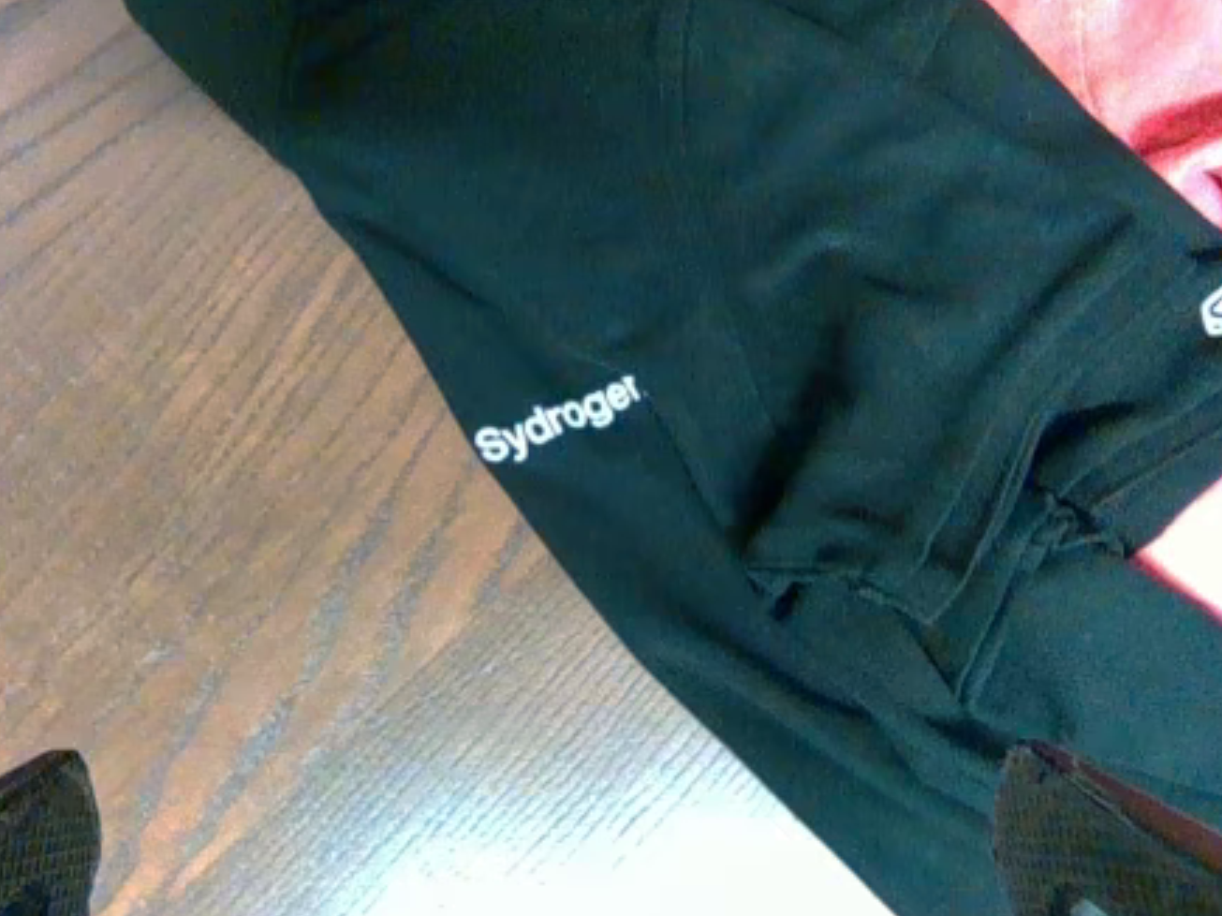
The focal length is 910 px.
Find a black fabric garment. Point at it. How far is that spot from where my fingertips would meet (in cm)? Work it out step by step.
Where the fingertips would meet: pixel (534, 822), depth: about 9.5 cm
Black fabric garment: pixel (810, 296), depth: about 29.6 cm
Forward = object depth - fingertip depth = 29.6 - 9.5 = 20.1 cm
Right of the fingertips: about 8.9 cm
Down from the fingertips: about -9.7 cm
Total distance = sqrt(forward^2 + right^2 + down^2) = sqrt(20.1^2 + 8.9^2 + (-9.7)^2) = 24.0 cm
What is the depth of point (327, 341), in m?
0.309
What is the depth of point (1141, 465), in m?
0.298
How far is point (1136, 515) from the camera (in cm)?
30.0
